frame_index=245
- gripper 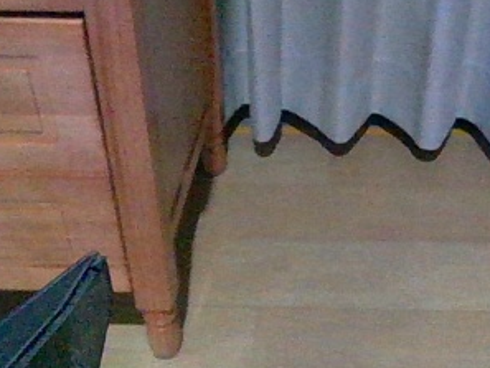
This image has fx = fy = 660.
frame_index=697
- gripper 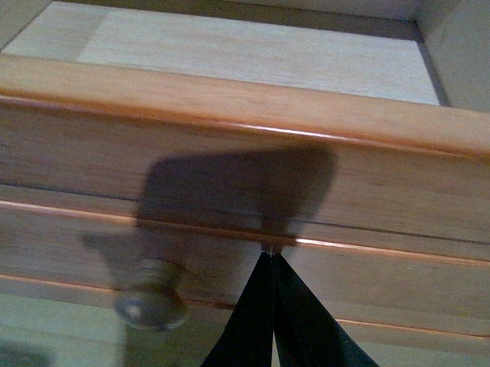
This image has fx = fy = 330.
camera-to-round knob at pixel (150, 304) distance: 10.1 cm
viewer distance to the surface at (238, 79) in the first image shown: 104.3 cm
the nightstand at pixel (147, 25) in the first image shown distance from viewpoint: 56.5 cm
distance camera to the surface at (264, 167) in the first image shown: 108.5 cm
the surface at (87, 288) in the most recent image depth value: 14.0 cm
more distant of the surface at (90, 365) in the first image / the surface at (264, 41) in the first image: the surface at (264, 41) in the first image
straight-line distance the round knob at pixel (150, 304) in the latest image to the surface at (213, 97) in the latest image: 6.9 cm
